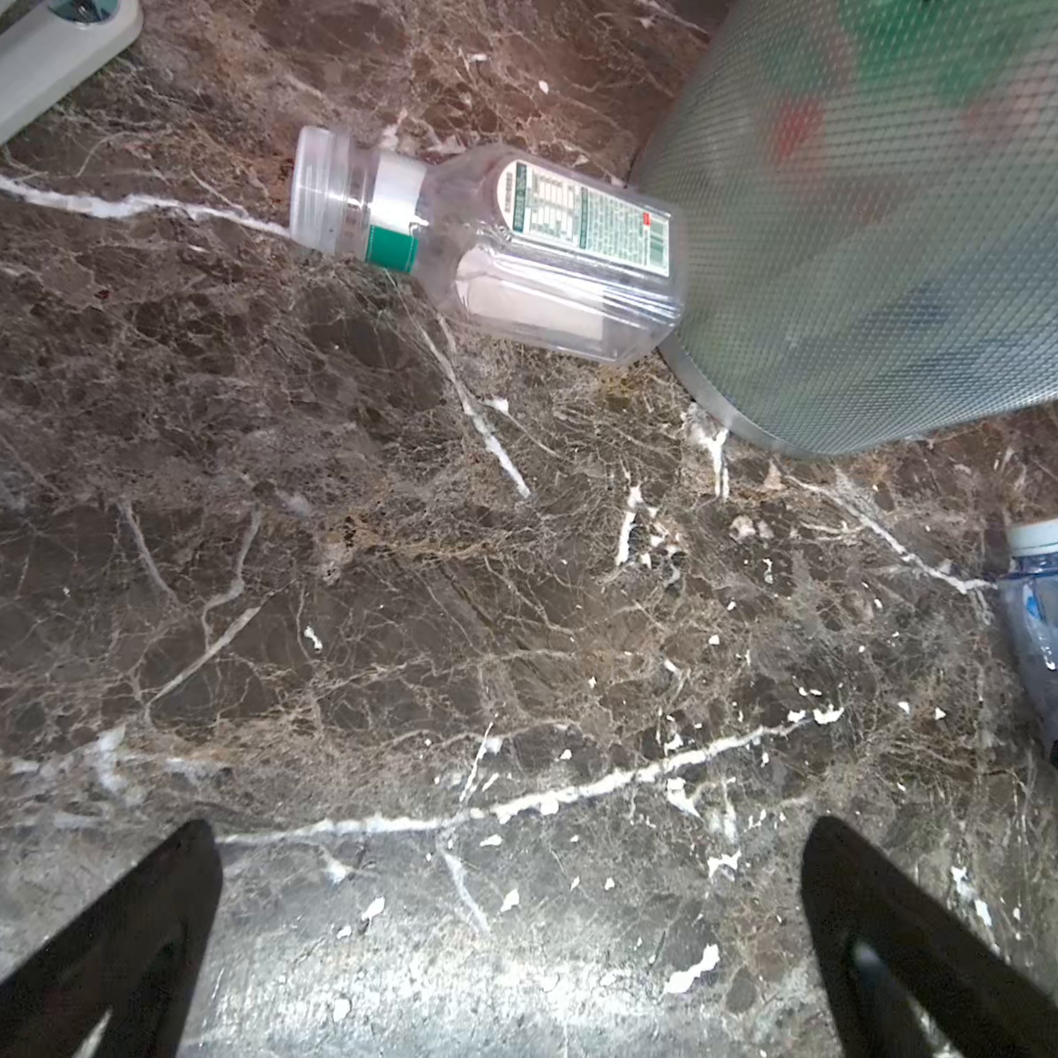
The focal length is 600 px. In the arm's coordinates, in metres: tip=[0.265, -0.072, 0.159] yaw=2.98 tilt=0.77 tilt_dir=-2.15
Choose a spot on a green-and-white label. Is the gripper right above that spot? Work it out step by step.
Green-and-white label: pixel (587, 219)
Going straight down, the gripper lands at: (355, 740)
Gap right in the image: about 0.072 m
Gap up in the image: about 0.189 m
Image right, in the arm's axes = (cos(yaw), sin(yaw)) = (cos(2.98), sin(2.98)) = (-0.987, 0.161)
Image up, in the arm's axes = (-sin(yaw), cos(yaw)) = (-0.161, -0.987)
Move = gap right * image right + gap up * image up = 0.072 * (-0.987, 0.161) + 0.189 * (-0.161, -0.987) = (-0.101, -0.175) m
Target = tip + move = (0.265, -0.072) + (-0.101, -0.175) = (0.164, -0.247) m
Length of the move = sqrt((-0.101)^2 + (-0.175)^2) = 0.202 m
Lined up (within 0.02 m)? 0.202 >= 0.02, so no
